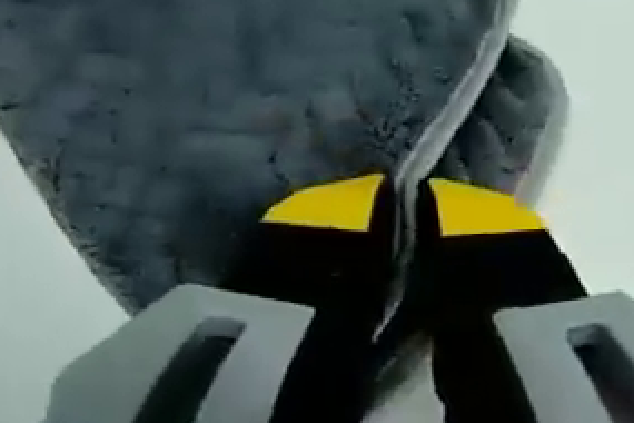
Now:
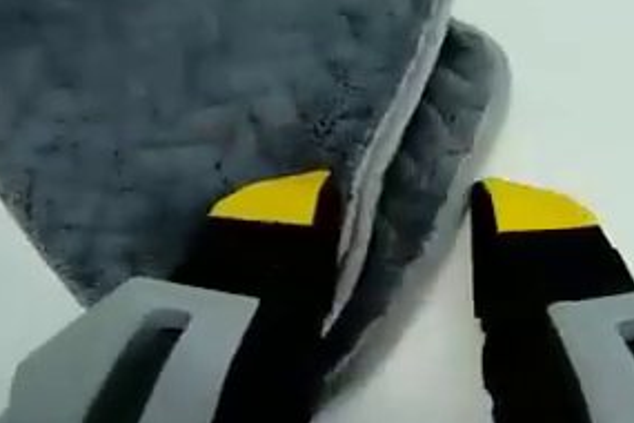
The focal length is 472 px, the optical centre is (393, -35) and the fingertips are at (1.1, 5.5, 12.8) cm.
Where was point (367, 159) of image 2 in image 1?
[409, 161]
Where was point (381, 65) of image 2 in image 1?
[443, 75]
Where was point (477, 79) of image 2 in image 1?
[533, 99]
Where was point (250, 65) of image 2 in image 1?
[308, 55]
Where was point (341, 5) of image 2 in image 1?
[404, 4]
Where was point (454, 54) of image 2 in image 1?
[513, 73]
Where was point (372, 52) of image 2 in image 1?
[434, 59]
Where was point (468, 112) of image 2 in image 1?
[526, 132]
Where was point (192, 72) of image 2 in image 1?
[251, 56]
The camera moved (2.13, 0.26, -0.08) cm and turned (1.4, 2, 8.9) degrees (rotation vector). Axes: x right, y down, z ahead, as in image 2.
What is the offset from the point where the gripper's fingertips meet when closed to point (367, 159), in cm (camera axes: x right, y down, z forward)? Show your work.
In image 1: (409, 161)
Lens distortion: too large to triangulate
Depth ≈ 11.9 cm
Right of the camera ≈ -0.7 cm
Down from the camera ≈ 5.2 cm
Offset = (right, down, depth) - fingertips = (-0.7, 5.2, 11.9) - (1.1, 5.5, 12.8) = (-1.8, -0.3, -0.9) cm
Is that point where the fingertips would close? yes
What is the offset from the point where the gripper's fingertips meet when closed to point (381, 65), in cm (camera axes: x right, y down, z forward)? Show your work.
In image 1: (443, 75)
Lens distortion: small
Without the rotation = (443, 75) rotated by (-1.4, -2, -8.9) degrees = (444, 79)
Parallax in x = 444 - 381 = 63 px
Pixels from centre = 444 - 393 = 51 px
Depth = (focal length * move right - pixels from centre * move ahead) / parallax = (472 * 2.13 - 51 * (-0.08)) / 63 = (1005.36 - (-4.08)) / 63 = 1009.44 / 63 = 16.0 cm
Right of the camera = (x - centre x) * depth / focal length = (381 - 393) * 16.0 / 472 = -0.4 cm
Down from the camera = (y - centre y) * depth / focal length = (65 - (-35)) * 16.0 / 472 = 3.4 cm
Offset = (right, down, depth) - fingertips = (-0.4, 3.4, 16.0) - (1.1, 5.5, 12.8) = (-1.5, -2.1, 3.2) cm
Is that point where the fingertips would close? no
